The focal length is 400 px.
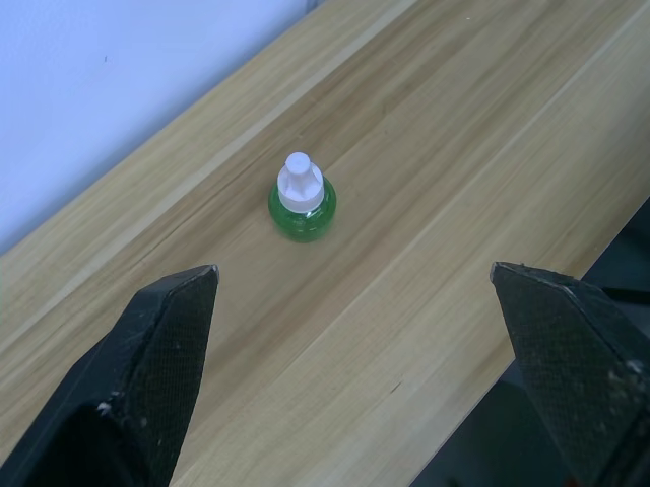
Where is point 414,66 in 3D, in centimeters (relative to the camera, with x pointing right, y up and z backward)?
(8.0, 15.6, -35.1)

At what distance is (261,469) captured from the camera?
26.2cm

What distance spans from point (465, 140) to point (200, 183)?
0.219m

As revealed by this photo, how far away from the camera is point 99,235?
0.305 meters

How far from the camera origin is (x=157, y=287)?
8.0cm

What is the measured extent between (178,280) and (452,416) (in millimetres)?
245

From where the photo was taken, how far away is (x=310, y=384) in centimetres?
27.7

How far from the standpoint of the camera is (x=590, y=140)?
1.063 feet

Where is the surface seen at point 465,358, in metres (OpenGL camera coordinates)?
(0.099, -0.082, -0.279)

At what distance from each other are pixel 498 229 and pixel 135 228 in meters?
0.279

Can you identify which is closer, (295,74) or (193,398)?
(193,398)

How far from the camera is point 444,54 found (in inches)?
13.96

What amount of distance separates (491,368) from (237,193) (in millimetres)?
228

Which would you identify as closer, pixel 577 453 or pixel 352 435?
pixel 577 453

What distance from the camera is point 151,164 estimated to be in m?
0.322

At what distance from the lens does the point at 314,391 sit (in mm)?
276

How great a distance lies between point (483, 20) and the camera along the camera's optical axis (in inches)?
14.34

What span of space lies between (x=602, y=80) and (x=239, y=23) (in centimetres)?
31.2

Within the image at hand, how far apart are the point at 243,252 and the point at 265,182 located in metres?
0.060

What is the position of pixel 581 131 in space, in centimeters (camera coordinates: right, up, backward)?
(21.3, 9.2, -32.7)
